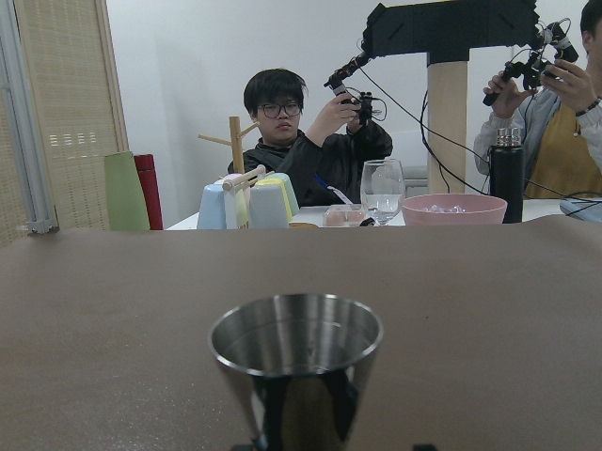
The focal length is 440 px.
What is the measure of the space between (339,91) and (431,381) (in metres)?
1.160

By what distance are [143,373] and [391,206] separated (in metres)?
0.523

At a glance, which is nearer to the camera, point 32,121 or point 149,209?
point 32,121

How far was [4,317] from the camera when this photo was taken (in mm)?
429

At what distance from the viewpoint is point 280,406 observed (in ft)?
0.542

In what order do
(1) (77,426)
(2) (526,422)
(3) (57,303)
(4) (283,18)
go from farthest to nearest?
(4) (283,18), (3) (57,303), (1) (77,426), (2) (526,422)

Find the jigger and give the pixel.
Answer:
(296, 349)

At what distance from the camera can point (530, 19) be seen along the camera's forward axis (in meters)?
1.097

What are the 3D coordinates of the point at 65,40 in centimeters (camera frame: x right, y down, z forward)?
(-85.8, -68.1, 158.3)

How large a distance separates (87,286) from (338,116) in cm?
92.4

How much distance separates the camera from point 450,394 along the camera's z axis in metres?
0.272

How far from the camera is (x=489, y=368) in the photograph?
29.7cm

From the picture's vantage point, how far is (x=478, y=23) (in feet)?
3.669

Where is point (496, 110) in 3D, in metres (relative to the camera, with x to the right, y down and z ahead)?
(0.562, -0.340, 1.262)

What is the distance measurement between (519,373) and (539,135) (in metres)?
1.341

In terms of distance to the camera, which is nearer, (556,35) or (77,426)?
(77,426)

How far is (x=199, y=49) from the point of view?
99.54 inches

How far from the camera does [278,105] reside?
1.465 metres
